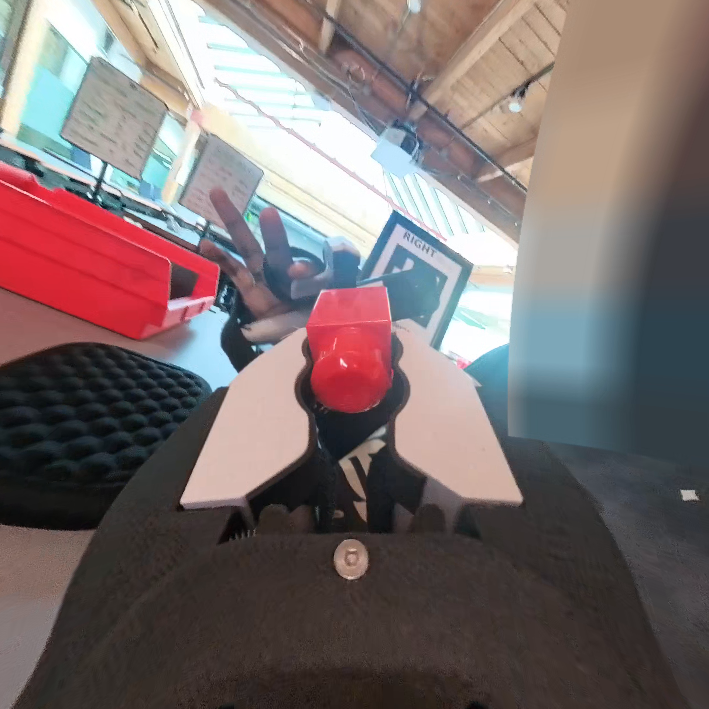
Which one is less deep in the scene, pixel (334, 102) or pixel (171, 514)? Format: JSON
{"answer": "pixel (171, 514)"}
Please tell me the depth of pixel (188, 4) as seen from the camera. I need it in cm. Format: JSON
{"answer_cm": 391}
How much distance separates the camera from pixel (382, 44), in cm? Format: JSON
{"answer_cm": 318}
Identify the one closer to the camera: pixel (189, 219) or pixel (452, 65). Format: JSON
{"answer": "pixel (452, 65)"}
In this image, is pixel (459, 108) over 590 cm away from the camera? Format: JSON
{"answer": false}
